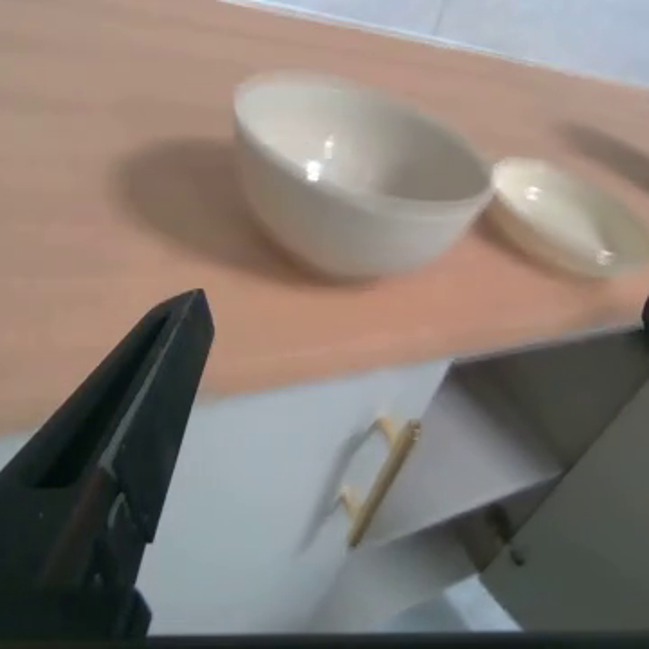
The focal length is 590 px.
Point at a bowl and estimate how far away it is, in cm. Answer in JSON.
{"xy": [363, 177], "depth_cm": 36.7}
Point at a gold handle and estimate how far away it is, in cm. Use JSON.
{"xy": [359, 507], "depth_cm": 43.9}
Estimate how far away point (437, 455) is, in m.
0.745
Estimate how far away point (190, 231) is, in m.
0.300
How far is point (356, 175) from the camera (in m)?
0.367
